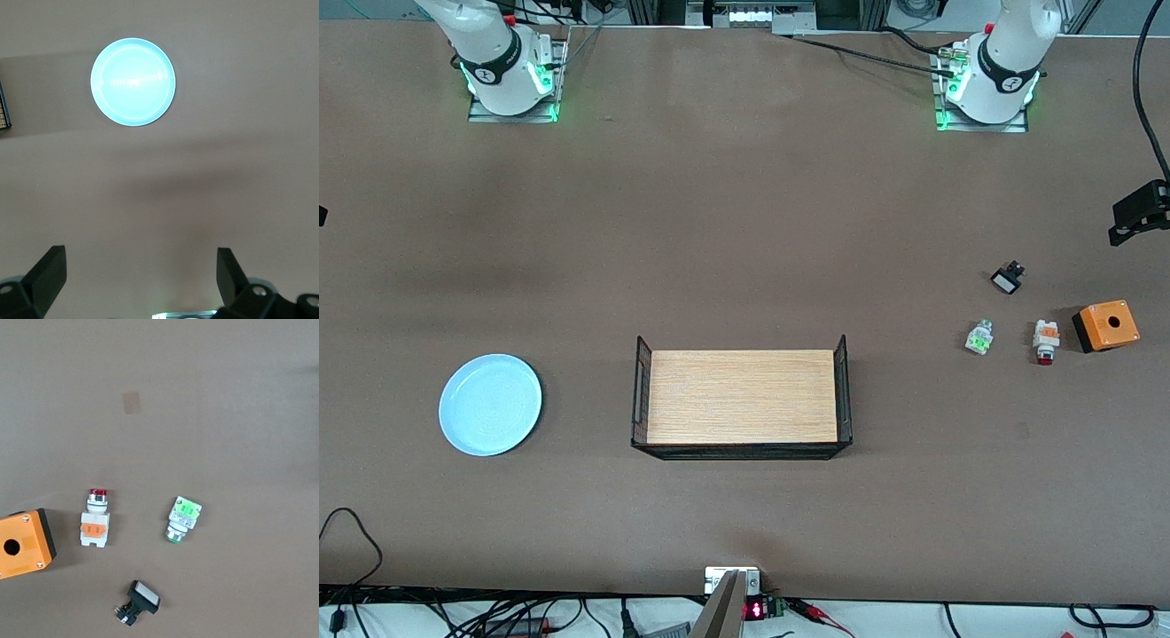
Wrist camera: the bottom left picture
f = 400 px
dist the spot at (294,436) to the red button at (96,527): 316 mm
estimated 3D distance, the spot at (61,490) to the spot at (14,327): 233 mm
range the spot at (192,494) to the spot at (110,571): 169 mm
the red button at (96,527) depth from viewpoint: 566 mm
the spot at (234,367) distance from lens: 578 mm
